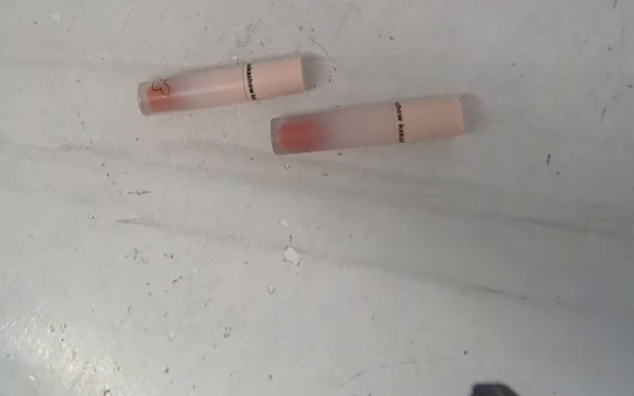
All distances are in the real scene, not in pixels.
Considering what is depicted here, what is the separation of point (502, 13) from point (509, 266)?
0.390ft

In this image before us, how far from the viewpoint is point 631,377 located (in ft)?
0.87

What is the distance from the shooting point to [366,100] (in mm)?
290

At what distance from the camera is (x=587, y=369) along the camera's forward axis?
0.876 feet

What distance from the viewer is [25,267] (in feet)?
0.97

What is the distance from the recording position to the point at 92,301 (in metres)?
0.29

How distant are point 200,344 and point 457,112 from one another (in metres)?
0.17

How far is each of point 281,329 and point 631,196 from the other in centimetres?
17.0

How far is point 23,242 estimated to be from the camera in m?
0.30

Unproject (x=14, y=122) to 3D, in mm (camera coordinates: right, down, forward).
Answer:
(-188, -43, 307)

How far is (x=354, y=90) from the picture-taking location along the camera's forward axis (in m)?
0.29

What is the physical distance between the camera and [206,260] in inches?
11.29

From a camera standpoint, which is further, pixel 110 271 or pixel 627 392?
pixel 110 271

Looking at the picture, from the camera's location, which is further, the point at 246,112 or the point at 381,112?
the point at 246,112

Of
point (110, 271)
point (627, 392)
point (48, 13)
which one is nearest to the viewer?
point (627, 392)

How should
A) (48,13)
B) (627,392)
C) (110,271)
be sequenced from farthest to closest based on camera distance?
(48,13) → (110,271) → (627,392)

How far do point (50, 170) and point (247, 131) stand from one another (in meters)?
0.12

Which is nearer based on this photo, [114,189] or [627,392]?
[627,392]

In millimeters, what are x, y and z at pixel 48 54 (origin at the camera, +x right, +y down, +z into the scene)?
(-170, -84, 310)

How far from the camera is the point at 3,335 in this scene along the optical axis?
0.29m

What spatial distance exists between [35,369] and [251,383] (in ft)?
0.39

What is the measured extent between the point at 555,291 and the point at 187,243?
0.574 feet

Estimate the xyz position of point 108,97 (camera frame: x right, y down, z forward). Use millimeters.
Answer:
(-125, -56, 303)
